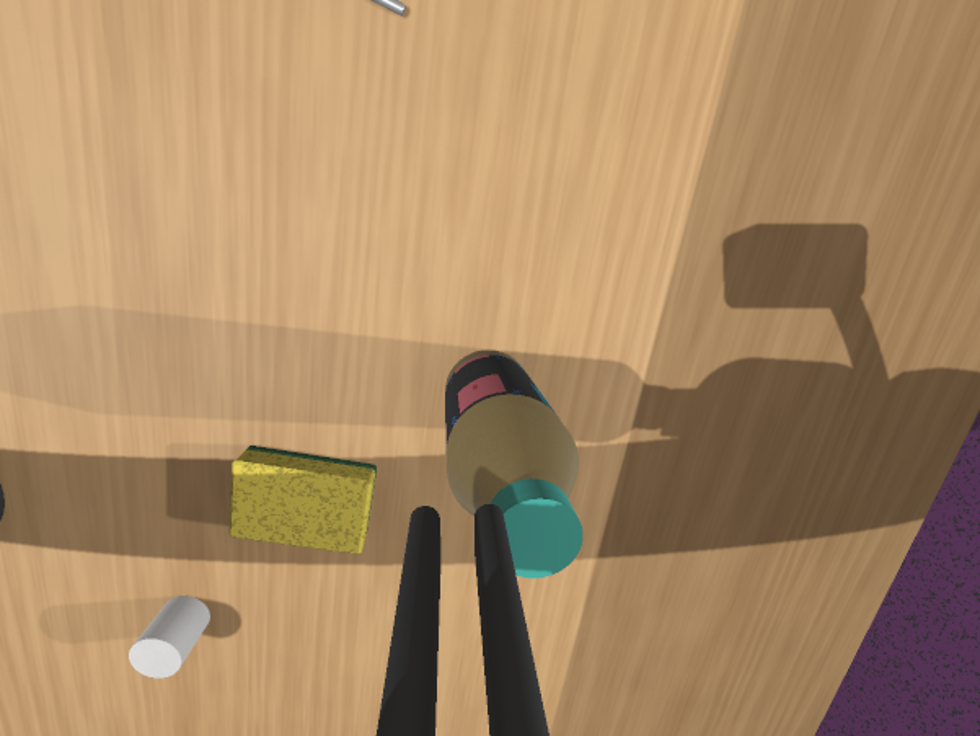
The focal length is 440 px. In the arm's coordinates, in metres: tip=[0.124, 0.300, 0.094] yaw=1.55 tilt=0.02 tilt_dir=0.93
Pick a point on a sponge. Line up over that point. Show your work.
Sponge: pixel (300, 500)
Going straight down, the gripper lands at: (453, 468)
Offset right in the picture ≈ -0.099 m
Offset up in the picture ≈ -0.066 m
Picture right, in the arm's axes = (cos(yaw), sin(yaw)) = (cos(1.55), sin(1.55)) = (0.021, 1.000)
Picture up, in the arm's axes = (-sin(yaw), cos(yaw)) = (-1.000, 0.021)
Move = offset right × picture right + offset up × picture up = -0.099 × (0.021, 1.000) + (-0.066) × (-1.000, 0.021) = (0.064, -0.100) m
New position = tip + move = (0.124, 0.300) + (0.064, -0.100) = (0.188, 0.200) m
Length of the move = √(0.064² + (-0.100)²) = 0.119 m
Lined up before moving (within 0.02 m)? 0.119 ≥ 0.02, so no
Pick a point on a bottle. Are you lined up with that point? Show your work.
Bottle: pixel (512, 459)
Going straight down, the gripper lands at: (453, 468)
Offset right in the picture ≈ 0.022 m
Offset up in the picture ≈ 0.012 m
Picture right, in the arm's axes = (cos(yaw), sin(yaw)) = (cos(1.55), sin(1.55)) = (0.021, 1.000)
Picture up, in the arm's axes = (-sin(yaw), cos(yaw)) = (-1.000, 0.021)
Move = offset right × picture right + offset up × picture up = 0.022 × (0.021, 1.000) + 0.012 × (-1.000, 0.021) = (-0.012, 0.022) m
New position = tip + move = (0.124, 0.300) + (-0.012, 0.022) = (0.112, 0.322) m
Length of the move = √((-0.012)² + 0.022²) = 0.025 m
Lined up (within 0.02 m)? 0.025 ≥ 0.02, so no
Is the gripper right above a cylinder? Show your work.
Cylinder: pixel (170, 637)
Going straight down, the gripper lands at: (453, 468)
Offset right in the picture ≈ -0.197 m
Offset up in the picture ≈ -0.164 m
Picture right, in the arm's axes = (cos(yaw), sin(yaw)) = (cos(1.55), sin(1.55)) = (0.021, 1.000)
Picture up, in the arm's axes = (-sin(yaw), cos(yaw)) = (-1.000, 0.021)
Move = offset right × picture right + offset up × picture up = -0.197 × (0.021, 1.000) + (-0.164) × (-1.000, 0.021) = (0.160, -0.200) m
New position = tip + move = (0.124, 0.300) + (0.160, -0.200) = (0.284, 0.100) m
Length of the move = √(0.160² + (-0.200)²) = 0.256 m
Lined up (within 0.02 m)? 0.256 ≥ 0.02, so no
